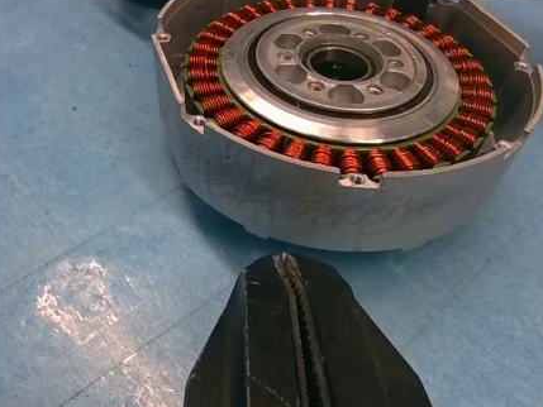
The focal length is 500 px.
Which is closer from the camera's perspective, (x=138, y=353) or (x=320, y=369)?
(x=320, y=369)

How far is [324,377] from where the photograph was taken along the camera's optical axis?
64 mm

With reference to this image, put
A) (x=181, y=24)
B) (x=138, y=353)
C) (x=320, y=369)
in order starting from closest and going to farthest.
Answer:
(x=320, y=369), (x=138, y=353), (x=181, y=24)

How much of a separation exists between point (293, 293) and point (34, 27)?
0.169m

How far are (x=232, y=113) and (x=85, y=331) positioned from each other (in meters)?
0.062

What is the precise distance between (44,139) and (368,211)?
10.2cm

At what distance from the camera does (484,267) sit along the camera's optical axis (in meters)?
0.134

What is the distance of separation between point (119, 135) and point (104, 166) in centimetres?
1.4

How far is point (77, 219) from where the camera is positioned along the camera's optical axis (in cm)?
13.2

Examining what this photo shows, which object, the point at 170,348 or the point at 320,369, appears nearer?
the point at 320,369

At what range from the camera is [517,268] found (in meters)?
0.134

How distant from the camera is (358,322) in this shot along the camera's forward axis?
0.245ft

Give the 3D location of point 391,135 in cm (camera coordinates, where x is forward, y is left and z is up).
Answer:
(12.1, -2.8, 1.6)

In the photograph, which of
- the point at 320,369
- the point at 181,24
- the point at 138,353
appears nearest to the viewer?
the point at 320,369

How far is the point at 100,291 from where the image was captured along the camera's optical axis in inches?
4.66

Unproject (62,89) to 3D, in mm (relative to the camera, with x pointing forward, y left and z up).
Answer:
(167, 72, 39)

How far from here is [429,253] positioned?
0.444 feet

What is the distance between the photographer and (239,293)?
8.0 cm

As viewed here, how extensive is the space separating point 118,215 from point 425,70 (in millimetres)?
91

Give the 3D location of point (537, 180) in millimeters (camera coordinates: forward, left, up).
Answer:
(156, -79, 7)

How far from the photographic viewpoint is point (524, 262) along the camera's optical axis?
0.136m

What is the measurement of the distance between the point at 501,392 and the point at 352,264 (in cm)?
4.3

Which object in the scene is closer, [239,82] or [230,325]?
[230,325]
